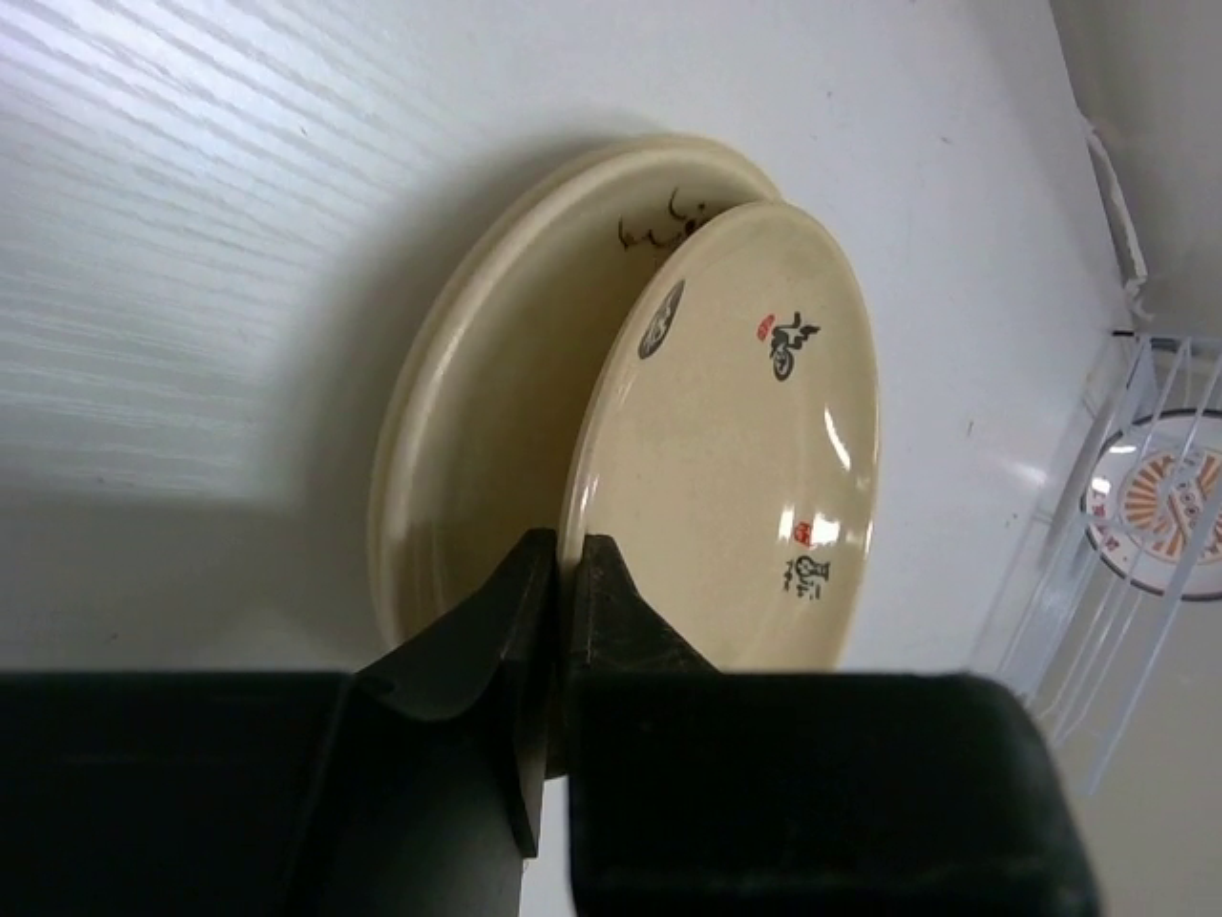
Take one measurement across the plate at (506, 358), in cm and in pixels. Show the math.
Real size: about 11.3 cm
Edge pixels: (374, 591), (683, 137)
Apparent size = sqrt((683 - 374)^2 + (591 - 137)^2) = 549 px
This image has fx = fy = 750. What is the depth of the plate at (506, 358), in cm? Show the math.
Distance from the camera = focal length * real size / apparent size = 750 * 11.3 / 549 = 15.4 cm
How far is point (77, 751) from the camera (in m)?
0.03
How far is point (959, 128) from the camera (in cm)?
29.3
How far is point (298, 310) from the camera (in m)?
0.13
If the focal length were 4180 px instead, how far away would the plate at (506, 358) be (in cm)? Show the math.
Distance from the camera = focal length * real size / apparent size = 4180 * 11.3 / 549 = 86.0 cm
